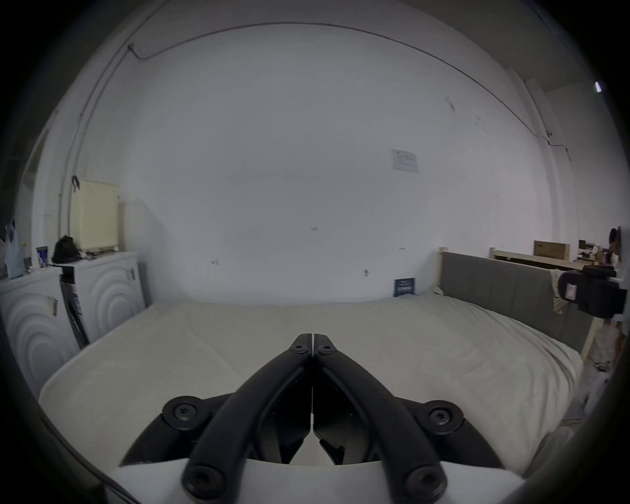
Along the viewing direction, how far away is the spot at [402, 394]? No need to be exact.

38 cm from the camera.

Compute the depth of the spot at [452, 340] in camera coordinates. No need to be exact.

I'd estimate 57 cm.

Which is the more distant of the spot at [212, 315] and the spot at [254, 295]?

The spot at [254, 295] is further.

How far does the camera sit from the spot at [245, 332]? No need to be exact.

It's roughly 73 cm from the lens.

